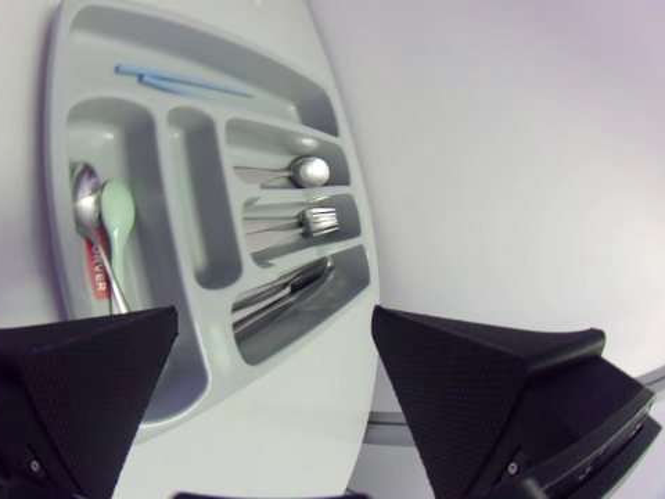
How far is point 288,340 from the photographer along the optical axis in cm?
25.1

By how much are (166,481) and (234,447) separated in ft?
0.249

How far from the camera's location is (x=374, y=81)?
618 mm

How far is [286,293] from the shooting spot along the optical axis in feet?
1.025

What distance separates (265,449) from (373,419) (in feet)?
1.145

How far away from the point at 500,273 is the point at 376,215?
31.2cm

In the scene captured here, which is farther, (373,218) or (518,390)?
(373,218)

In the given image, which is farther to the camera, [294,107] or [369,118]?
[369,118]

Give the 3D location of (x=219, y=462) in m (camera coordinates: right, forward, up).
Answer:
(-0.085, 0.207, -0.180)

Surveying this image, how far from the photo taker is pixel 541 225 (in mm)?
563

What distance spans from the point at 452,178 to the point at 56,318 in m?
0.664

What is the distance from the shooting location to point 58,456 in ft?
0.100

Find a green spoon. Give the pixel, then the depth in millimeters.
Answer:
[119, 221], 159 millimeters

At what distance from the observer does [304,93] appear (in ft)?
1.248

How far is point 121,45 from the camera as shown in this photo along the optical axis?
6.36 inches

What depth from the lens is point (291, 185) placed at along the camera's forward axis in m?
0.374

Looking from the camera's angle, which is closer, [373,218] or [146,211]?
[146,211]

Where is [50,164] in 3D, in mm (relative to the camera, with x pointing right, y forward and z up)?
(-132, 101, 40)
